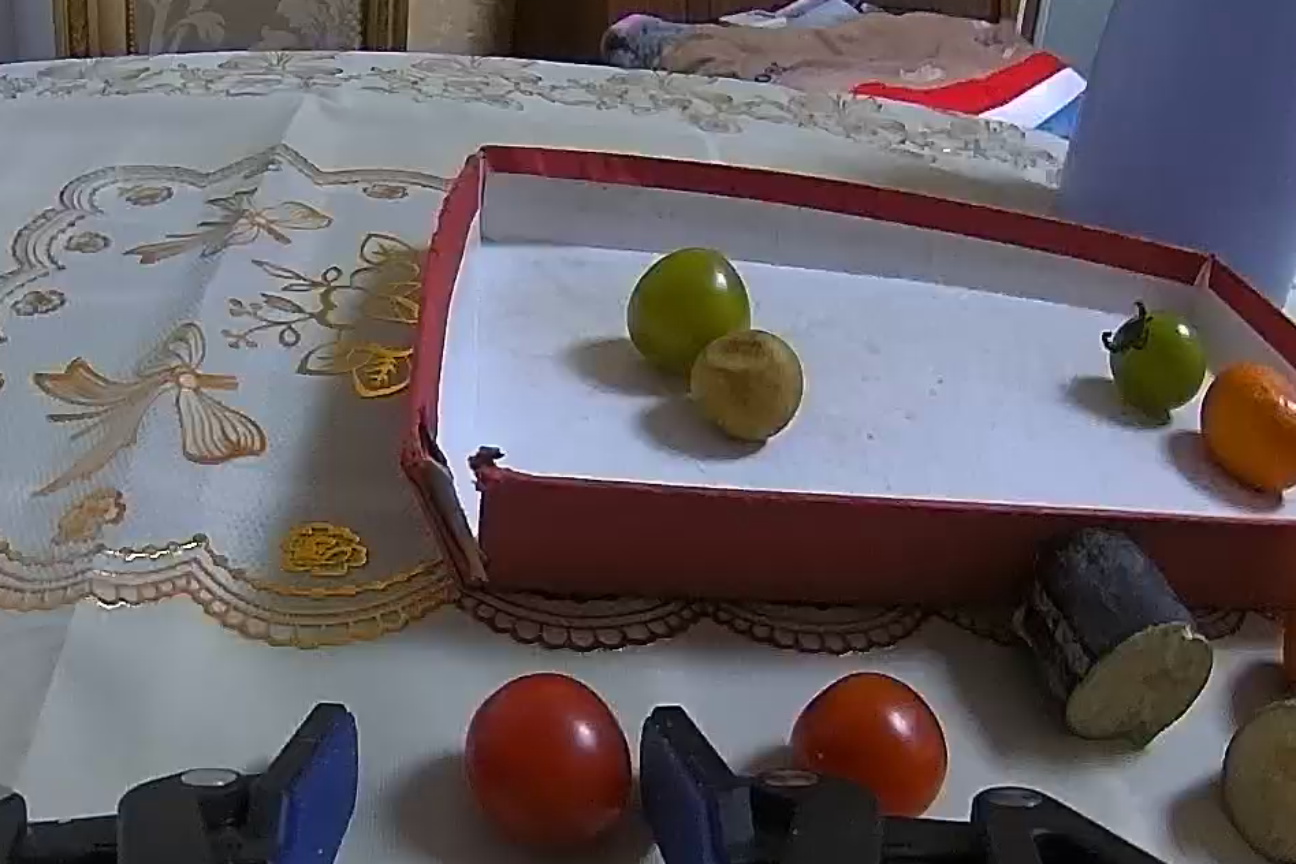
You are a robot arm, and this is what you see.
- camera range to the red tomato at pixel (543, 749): 148mm
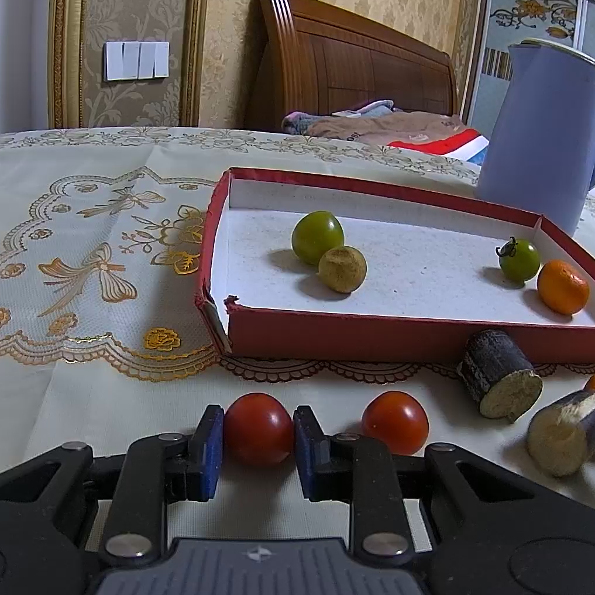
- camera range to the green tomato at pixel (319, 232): 269mm
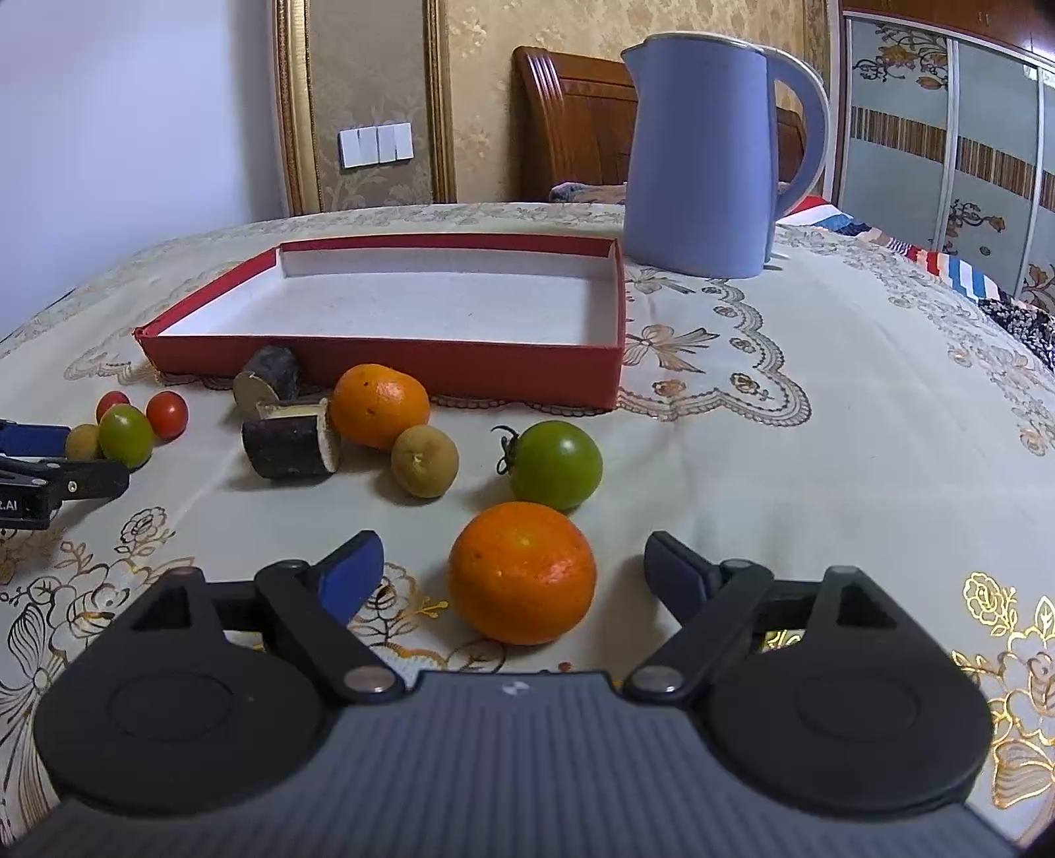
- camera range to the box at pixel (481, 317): 324mm
